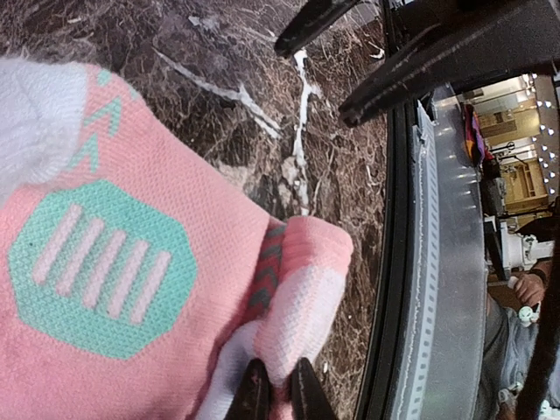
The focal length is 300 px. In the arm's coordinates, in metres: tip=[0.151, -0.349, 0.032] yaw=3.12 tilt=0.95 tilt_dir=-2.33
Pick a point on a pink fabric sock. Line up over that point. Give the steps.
Pink fabric sock: at (141, 264)
Spot straight below the gripper: (234, 354)
Gap right in the picture ≈ -0.043 m
Gap up in the picture ≈ 0.034 m
Picture right, in the arm's axes = (cos(yaw), sin(yaw)) = (cos(3.12), sin(3.12)) = (-1.000, 0.022)
Picture up, in the arm's axes = (-sin(yaw), cos(yaw)) = (-0.022, -1.000)
Move = gap right * picture right + gap up * picture up = -0.043 * (-1.000, 0.022) + 0.034 * (-0.022, -1.000) = (0.042, -0.035) m
Target = tip + move = (0.151, -0.349) + (0.042, -0.035) = (0.193, -0.384) m
Length of the move = sqrt(0.042^2 + (-0.035)^2) = 0.055 m
Already lined up (within 0.02 m)? 0.055 >= 0.02, so no
